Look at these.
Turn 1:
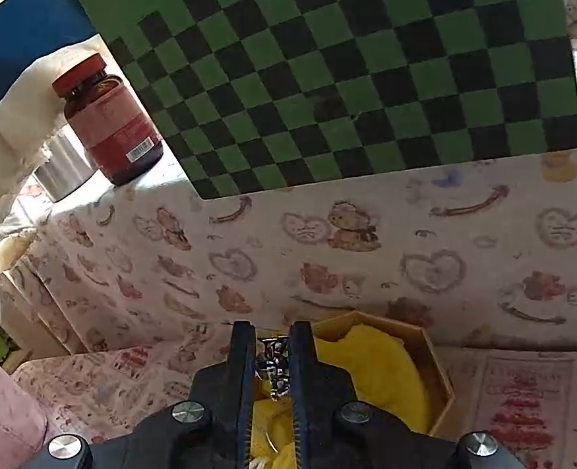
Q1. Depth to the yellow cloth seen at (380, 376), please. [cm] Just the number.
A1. 21.2

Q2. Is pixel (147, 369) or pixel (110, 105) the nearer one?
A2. pixel (110, 105)

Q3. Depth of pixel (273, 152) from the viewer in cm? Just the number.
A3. 16.4

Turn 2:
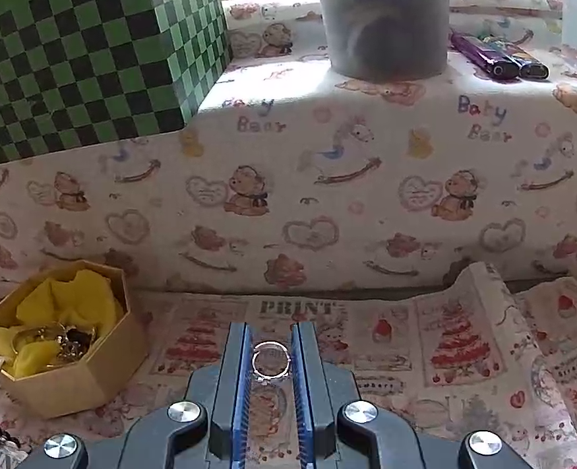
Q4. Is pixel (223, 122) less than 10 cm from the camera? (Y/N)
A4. N

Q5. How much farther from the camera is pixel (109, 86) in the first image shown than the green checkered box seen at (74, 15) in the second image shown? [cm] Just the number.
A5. 11.6

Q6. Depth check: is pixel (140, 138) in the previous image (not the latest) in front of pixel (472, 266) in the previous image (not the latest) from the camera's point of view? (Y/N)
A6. N

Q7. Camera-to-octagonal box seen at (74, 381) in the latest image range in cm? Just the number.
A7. 20.6

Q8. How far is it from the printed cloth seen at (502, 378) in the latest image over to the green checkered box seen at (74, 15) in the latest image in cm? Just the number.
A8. 30.1

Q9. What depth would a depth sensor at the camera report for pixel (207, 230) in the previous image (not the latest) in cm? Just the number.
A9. 25.7

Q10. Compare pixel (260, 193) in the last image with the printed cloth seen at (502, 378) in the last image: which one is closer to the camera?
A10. printed cloth seen at (502, 378) in the last image

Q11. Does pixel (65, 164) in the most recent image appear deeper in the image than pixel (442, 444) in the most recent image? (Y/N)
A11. Y

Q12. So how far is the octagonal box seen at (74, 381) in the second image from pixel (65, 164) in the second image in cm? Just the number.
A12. 14.4

